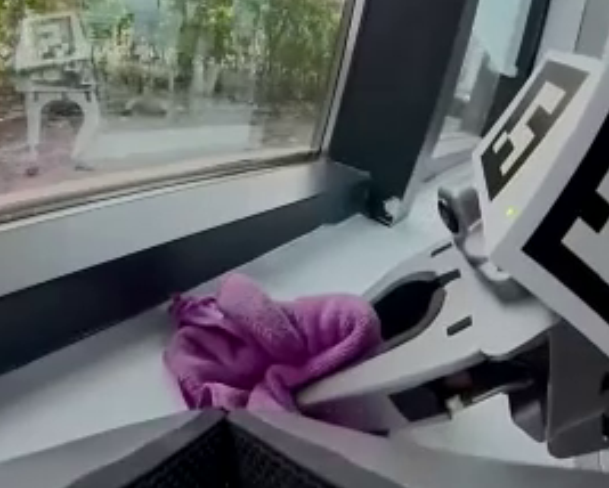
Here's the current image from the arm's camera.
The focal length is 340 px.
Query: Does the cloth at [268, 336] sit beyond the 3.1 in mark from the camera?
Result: Yes.
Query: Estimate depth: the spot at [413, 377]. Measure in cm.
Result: About 12.7 cm.
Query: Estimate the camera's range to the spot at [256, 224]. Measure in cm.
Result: The depth is 27.7 cm.
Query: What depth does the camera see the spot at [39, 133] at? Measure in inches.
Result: About 7.2 in.
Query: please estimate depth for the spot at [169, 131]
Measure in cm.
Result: That's 27.4 cm.
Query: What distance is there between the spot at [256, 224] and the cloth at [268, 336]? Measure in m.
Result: About 0.128 m, straight-line.
